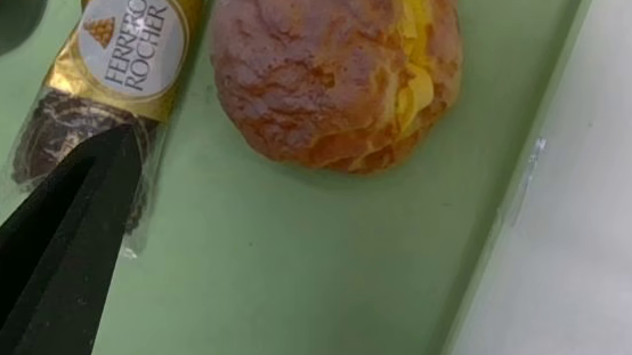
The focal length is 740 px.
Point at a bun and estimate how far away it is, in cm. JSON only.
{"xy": [325, 48], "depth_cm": 19.2}
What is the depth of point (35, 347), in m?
0.079
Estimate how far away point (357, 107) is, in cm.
19.8
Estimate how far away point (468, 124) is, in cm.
24.3
